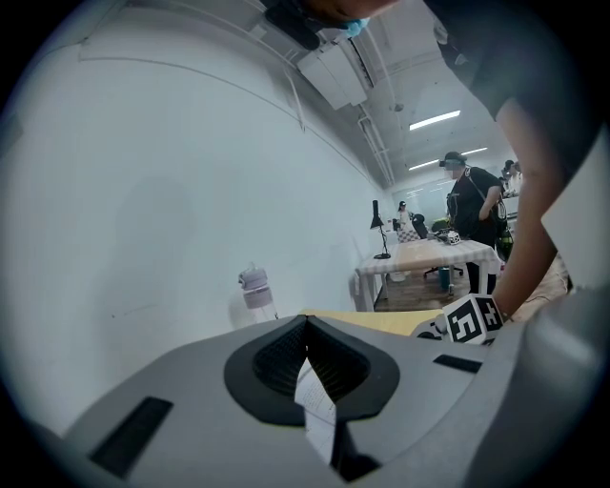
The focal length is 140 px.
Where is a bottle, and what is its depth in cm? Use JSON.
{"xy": [253, 280], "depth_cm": 38.7}
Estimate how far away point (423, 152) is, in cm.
367.9
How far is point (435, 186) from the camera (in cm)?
406.0
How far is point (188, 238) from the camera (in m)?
0.384
